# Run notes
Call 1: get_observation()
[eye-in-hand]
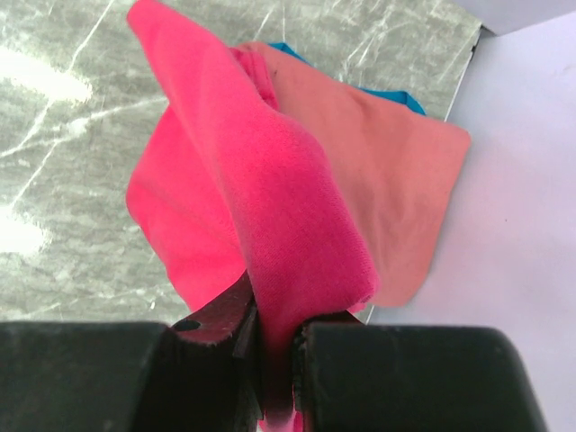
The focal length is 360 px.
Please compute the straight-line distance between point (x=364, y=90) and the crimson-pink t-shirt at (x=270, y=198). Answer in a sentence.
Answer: It comes to 13 inches.
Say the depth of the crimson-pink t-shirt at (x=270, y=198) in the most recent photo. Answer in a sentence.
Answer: It's 4 inches away.
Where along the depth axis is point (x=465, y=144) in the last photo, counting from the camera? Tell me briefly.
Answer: Estimated at 16 inches.
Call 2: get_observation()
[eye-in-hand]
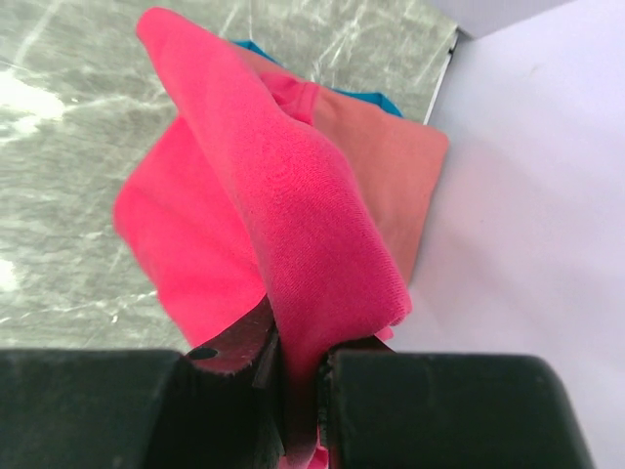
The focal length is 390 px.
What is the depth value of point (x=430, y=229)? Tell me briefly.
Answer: Close to 18 inches.
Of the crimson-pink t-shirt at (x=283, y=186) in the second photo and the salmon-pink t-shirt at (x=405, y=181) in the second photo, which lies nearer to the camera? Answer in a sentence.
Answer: It looks like the crimson-pink t-shirt is nearer.
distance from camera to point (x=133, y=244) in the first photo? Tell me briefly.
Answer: About 14 inches.
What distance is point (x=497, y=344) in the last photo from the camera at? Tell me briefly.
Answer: Estimated at 13 inches.
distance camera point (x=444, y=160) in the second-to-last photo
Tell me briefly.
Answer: Around 16 inches.
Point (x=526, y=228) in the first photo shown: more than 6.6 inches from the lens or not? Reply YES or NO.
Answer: YES
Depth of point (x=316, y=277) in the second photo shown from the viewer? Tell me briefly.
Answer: Close to 4 inches.
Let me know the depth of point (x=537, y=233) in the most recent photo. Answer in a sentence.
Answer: It's 13 inches away.
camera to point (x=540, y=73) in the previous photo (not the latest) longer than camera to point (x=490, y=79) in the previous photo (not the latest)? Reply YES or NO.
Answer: NO
